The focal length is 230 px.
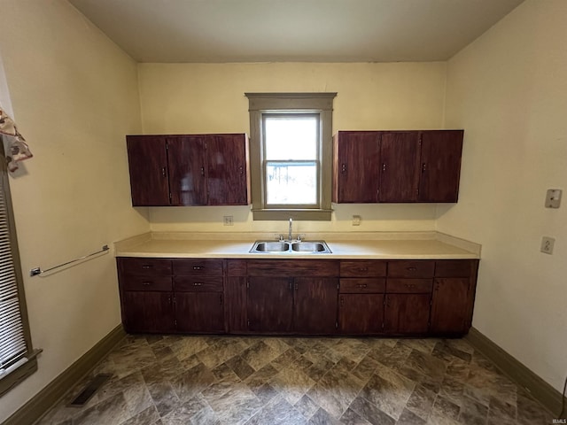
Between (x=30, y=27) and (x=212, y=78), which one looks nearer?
(x=30, y=27)

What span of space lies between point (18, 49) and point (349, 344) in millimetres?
3482

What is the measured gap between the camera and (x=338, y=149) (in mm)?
2412

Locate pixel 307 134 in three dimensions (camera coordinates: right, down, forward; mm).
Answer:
(298, -958, 2766)

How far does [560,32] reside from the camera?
1.56 m

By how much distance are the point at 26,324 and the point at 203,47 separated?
2.74 meters

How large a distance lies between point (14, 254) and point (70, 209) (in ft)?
1.60

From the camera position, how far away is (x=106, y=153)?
220cm

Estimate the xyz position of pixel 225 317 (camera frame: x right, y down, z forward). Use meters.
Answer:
(-0.60, 1.08, 2.34)

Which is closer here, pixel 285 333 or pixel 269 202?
pixel 285 333

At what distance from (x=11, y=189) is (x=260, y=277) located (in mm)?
1894

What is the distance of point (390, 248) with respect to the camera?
244 cm

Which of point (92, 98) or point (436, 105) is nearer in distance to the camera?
point (92, 98)

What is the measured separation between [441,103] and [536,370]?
2.66 metres

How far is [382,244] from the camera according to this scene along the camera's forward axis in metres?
2.59

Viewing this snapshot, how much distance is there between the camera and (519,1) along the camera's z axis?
1.76 m

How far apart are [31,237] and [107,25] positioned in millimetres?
1926

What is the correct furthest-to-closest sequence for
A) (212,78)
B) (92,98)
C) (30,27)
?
1. (212,78)
2. (92,98)
3. (30,27)

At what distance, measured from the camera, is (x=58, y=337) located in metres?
1.72

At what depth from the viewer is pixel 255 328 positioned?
2350 mm

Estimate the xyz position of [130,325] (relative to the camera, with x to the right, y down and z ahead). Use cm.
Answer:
(-160, 118, 237)

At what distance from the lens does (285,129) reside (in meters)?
2.77

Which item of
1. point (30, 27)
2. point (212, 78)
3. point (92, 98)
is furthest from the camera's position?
point (212, 78)
